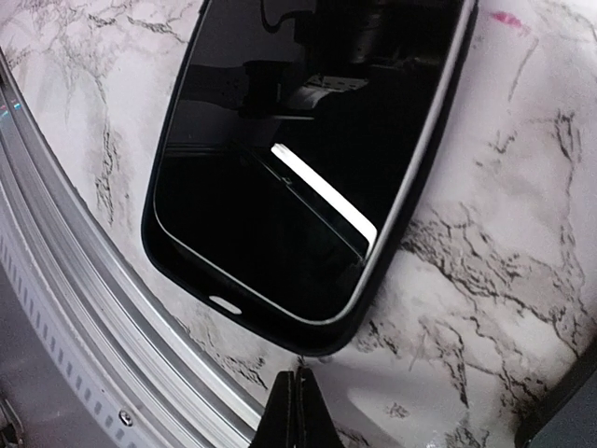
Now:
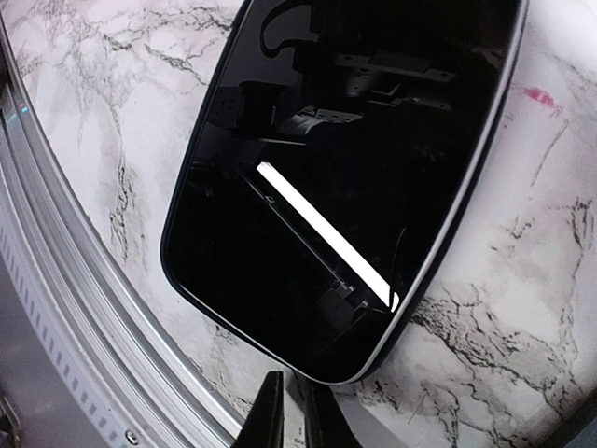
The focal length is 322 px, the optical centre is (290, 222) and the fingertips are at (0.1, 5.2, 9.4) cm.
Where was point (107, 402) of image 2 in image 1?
[100, 383]
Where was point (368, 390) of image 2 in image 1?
[363, 333]
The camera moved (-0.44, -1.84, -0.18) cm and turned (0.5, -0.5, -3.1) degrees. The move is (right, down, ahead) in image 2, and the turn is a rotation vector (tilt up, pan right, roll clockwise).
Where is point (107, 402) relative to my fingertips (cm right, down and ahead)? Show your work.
Match in image 1: (100, 383)
Lens distortion: too large to triangulate
Estimated depth ≈ 14.6 cm
Right of the camera ≈ -10.7 cm
Down from the camera ≈ 10.5 cm
From the fingertips = (right, down, depth) - fingertips = (-10.7, 10.5, 14.6) - (0.1, 5.2, 9.4) = (-10.8, 5.3, 5.2) cm
Between the fingers? no
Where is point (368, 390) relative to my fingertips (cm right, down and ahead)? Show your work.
Match in image 1: (363, 333)
Lens distortion: too large to triangulate
Estimated depth ≈ 8.8 cm
Right of the camera ≈ 2.4 cm
Down from the camera ≈ 5.2 cm
From the fingertips = (right, down, depth) - fingertips = (2.4, 5.2, 8.8) - (0.1, 5.2, 9.4) = (2.3, 0.0, -0.6) cm
Between the fingers? maybe
